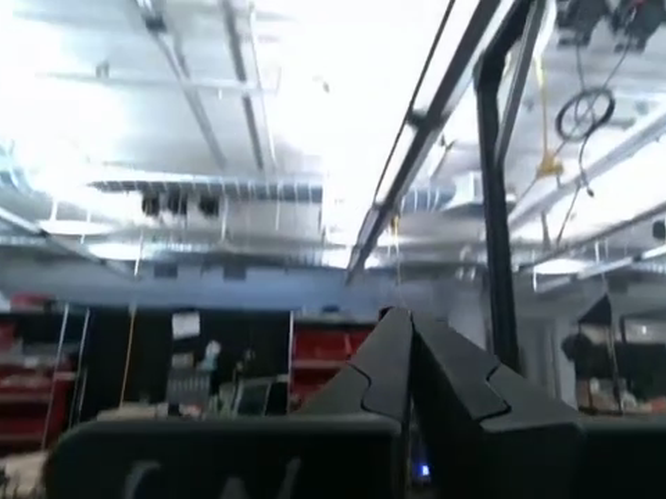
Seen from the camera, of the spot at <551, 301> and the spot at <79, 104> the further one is the spot at <551, 301>.
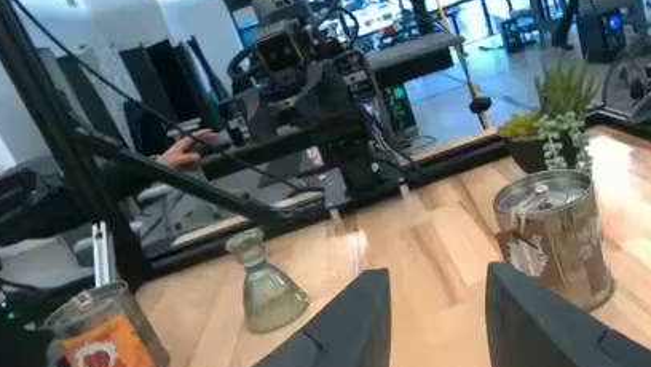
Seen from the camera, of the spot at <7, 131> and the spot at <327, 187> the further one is the spot at <7, 131>.
